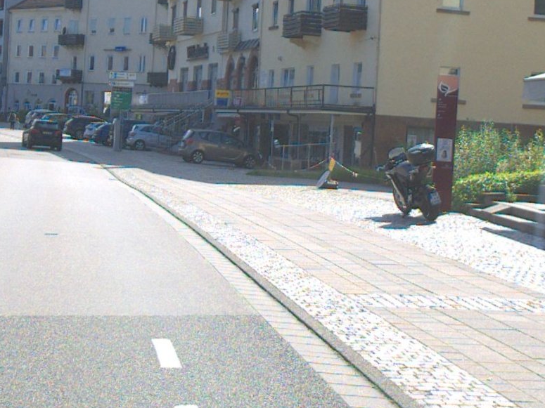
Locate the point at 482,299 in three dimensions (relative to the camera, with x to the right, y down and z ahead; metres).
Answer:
(1.99, 0.87, 11.23)

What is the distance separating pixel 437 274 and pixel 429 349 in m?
4.63

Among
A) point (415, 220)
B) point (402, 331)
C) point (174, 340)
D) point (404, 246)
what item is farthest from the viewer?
point (415, 220)

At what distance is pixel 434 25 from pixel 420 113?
3.72 metres

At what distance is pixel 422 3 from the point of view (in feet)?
163

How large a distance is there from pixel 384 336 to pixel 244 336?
43.0 inches

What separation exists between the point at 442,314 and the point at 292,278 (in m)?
2.37

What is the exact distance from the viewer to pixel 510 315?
10.3 metres

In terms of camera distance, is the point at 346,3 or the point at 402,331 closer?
the point at 402,331

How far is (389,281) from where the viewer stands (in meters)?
12.3

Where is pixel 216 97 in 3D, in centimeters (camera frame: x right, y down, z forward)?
(-307, -552, 6190)

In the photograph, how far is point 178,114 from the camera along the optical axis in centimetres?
7310

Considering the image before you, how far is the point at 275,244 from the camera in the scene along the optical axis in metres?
15.8

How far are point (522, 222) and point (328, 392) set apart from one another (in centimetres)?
1293

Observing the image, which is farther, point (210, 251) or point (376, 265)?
point (210, 251)

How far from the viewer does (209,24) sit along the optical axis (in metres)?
75.8

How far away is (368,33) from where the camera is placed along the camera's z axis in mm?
50405

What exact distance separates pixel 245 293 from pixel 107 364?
3.47m

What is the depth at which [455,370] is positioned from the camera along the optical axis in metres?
7.67

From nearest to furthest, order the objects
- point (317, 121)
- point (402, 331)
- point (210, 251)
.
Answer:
point (402, 331) < point (210, 251) < point (317, 121)

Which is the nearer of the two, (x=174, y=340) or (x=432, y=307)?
(x=174, y=340)

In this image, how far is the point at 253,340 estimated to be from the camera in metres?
8.34

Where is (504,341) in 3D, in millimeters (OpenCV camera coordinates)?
(1752, 993, 8966)
